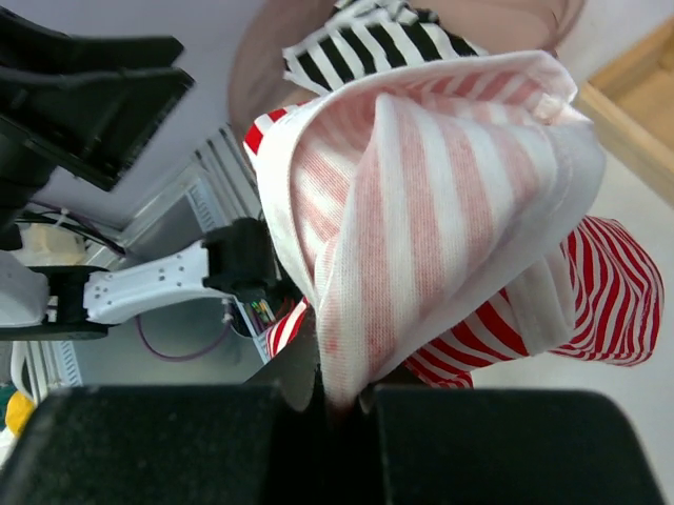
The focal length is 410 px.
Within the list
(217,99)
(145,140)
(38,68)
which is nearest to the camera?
(145,140)

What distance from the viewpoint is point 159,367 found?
64.1 centimetres

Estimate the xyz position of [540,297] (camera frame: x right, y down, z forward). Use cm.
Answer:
(6.6, 1.3, 13.6)

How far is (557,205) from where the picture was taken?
106 millimetres

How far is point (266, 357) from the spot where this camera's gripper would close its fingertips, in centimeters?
44.7

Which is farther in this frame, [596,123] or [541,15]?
[541,15]

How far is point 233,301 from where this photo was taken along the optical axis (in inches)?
24.18

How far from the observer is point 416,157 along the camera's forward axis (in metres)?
0.10

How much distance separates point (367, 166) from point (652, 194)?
463 millimetres

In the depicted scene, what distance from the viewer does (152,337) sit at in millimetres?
661

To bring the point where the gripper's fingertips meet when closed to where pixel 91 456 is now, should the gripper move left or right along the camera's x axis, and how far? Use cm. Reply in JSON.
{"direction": "left", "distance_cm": 1.7}

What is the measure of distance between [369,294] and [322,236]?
19 mm

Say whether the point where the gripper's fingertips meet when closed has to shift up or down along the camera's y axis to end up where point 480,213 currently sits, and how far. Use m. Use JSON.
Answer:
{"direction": "up", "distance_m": 0.029}

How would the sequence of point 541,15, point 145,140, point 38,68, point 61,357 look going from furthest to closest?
point 61,357, point 541,15, point 38,68, point 145,140

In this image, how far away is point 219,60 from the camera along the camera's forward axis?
61.5 centimetres

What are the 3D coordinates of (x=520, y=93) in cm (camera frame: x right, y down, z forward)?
(5.3, -4.8, 12.0)

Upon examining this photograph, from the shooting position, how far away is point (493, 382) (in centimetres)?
44.6

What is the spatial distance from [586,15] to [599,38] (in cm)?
3.9

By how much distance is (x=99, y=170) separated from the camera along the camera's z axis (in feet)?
0.81

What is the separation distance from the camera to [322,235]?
0.316ft

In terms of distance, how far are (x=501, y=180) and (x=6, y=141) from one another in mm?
295

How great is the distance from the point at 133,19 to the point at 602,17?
57.7 centimetres

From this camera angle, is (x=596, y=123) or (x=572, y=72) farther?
(x=572, y=72)

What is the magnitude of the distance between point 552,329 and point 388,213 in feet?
0.28

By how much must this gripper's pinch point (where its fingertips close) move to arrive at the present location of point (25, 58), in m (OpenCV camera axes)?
(-0.217, -0.157, 0.133)

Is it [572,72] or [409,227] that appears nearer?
[409,227]

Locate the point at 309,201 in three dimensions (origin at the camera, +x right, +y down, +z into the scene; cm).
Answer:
(-0.8, -1.3, 10.0)
